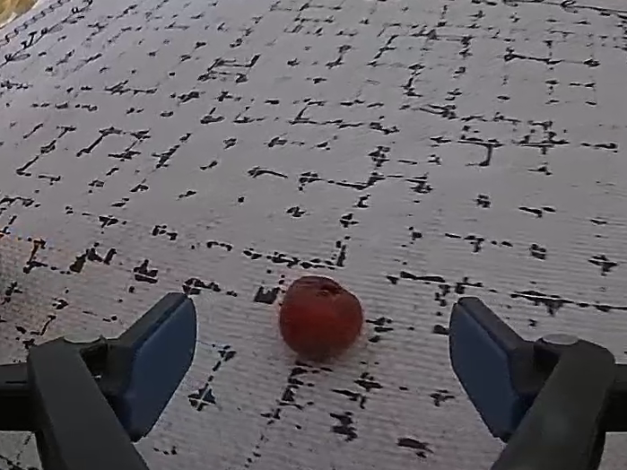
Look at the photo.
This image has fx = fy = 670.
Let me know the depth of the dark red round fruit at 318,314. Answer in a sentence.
The distance from the camera to the dark red round fruit at 318,314 comes out to 18.7 cm.
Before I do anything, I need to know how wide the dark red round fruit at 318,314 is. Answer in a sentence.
The true width of the dark red round fruit at 318,314 is 2.5 cm.
